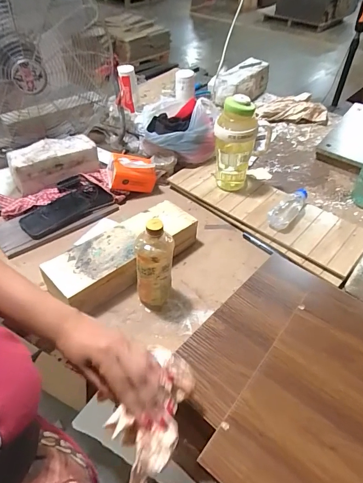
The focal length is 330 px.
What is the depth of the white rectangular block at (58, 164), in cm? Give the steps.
Opposite edges: (11, 177), (96, 145)
True size: about 25.3 cm
Size in pixels = sqrt((96 - 11)^2 + (177 - 145)^2) = 91 px
Distance from the camera = focal length * true size / size in pixels = 330 * 25.3 / 91 = 91.7 cm
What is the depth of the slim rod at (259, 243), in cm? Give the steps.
Opposite edges: (242, 233), (273, 252)
True size: about 9.0 cm
Size in pixels = sqrt((273 - 242)^2 + (252 - 233)^2) = 36 px
Distance from the camera = focal length * true size / size in pixels = 330 * 9.0 / 36 = 82.5 cm
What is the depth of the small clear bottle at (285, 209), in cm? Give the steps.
Opposite edges: (306, 190), (270, 227)
True size: about 13.1 cm
Size in pixels = sqrt((306 - 270)^2 + (227 - 190)^2) = 52 px
Distance from the camera = focal length * true size / size in pixels = 330 * 13.1 / 52 = 83.1 cm
